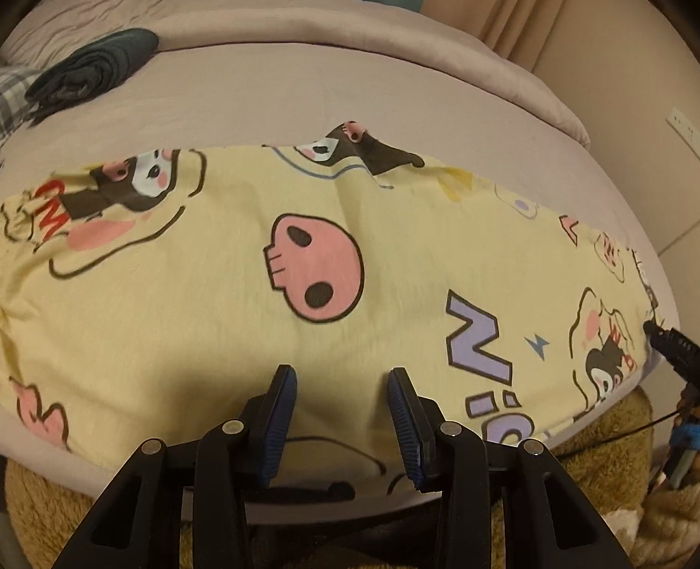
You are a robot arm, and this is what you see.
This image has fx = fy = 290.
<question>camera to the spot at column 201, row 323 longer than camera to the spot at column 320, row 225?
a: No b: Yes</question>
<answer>a</answer>
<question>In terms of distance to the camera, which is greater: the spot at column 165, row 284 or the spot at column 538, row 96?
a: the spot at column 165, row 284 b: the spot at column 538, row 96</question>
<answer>b</answer>
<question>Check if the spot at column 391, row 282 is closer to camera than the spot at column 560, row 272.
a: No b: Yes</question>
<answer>b</answer>
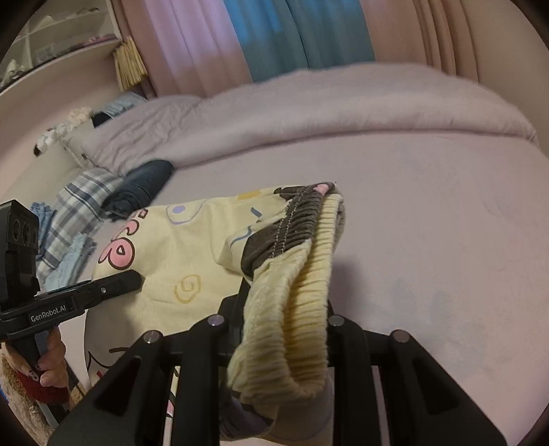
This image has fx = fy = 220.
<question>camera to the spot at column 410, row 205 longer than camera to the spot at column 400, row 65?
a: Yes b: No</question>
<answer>b</answer>
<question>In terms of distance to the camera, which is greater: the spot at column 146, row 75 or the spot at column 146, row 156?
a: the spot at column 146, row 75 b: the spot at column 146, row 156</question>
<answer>a</answer>
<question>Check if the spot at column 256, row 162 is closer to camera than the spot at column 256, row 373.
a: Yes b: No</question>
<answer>b</answer>
